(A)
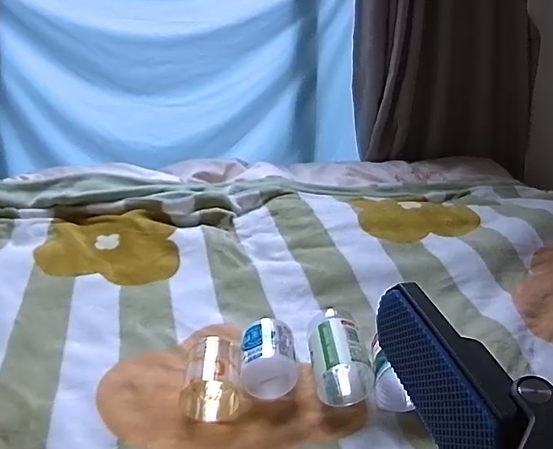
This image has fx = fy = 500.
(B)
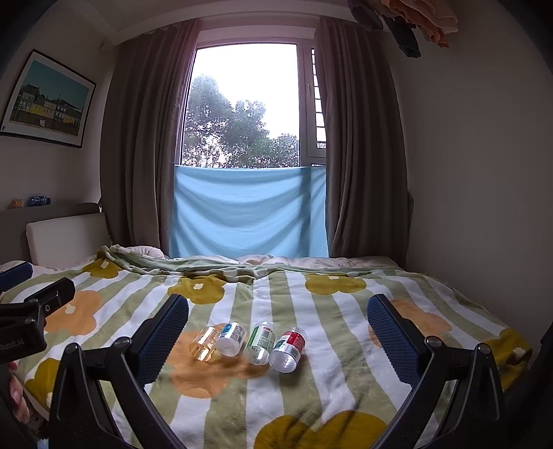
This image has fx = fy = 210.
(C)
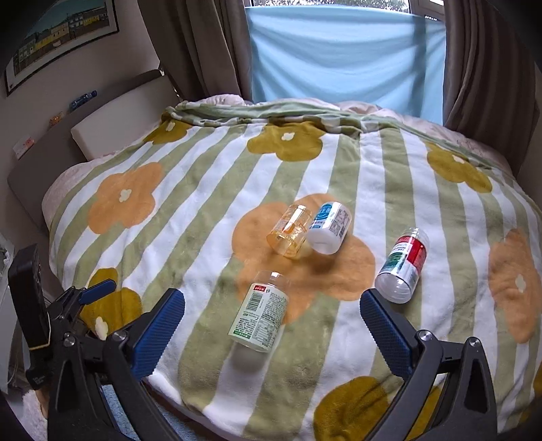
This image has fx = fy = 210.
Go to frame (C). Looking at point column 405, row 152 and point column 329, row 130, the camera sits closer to point column 405, row 152.
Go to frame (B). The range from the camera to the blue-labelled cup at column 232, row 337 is forty-five centimetres.
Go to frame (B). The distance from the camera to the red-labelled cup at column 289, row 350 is forty centimetres.
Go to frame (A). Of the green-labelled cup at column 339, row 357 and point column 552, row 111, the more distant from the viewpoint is point column 552, row 111.
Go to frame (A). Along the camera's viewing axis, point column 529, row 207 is eighty-nine centimetres out.
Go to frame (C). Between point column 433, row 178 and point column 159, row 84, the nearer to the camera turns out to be point column 433, row 178.
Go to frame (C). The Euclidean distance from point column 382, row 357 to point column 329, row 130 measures sixty-two centimetres.
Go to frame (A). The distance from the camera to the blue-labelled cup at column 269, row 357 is fifty centimetres.
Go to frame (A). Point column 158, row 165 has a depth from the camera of one hundred thirty-six centimetres.
